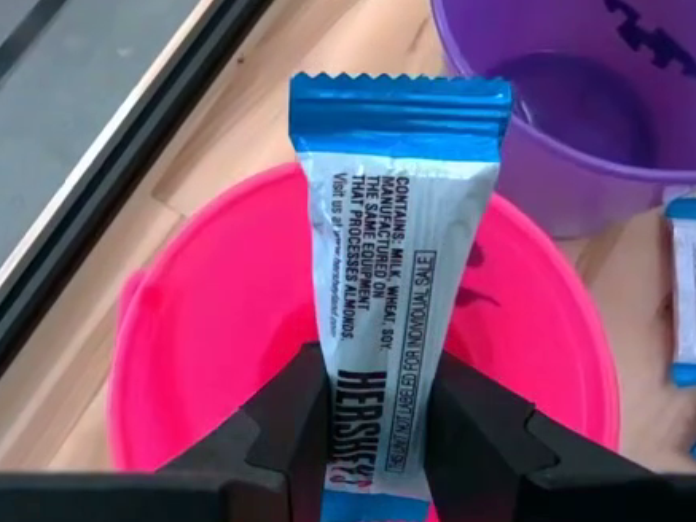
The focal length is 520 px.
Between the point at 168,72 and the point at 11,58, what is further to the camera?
the point at 11,58

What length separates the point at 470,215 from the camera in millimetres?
75

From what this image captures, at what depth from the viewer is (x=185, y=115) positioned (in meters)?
0.302

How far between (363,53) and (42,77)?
1351 mm

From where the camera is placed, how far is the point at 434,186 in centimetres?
7.3

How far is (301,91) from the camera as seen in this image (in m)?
0.073

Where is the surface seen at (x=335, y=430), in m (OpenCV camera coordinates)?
(-0.002, 0.030, 0.089)

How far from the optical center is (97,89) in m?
1.295

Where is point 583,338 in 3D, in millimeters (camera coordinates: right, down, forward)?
(68, 22, 151)

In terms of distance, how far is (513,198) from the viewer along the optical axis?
0.751 feet

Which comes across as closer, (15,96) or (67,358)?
(67,358)

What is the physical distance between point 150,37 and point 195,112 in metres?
1.206

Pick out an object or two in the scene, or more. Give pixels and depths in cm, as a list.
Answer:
- pink bucket (155, 303): 16.4 cm
- blue-and-white candy bar (392, 257): 7.7 cm

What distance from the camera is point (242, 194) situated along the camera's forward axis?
6.43 inches

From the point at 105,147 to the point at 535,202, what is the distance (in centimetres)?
22.7

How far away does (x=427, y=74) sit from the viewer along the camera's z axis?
300 millimetres

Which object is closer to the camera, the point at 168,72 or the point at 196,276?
the point at 196,276

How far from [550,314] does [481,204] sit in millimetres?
105
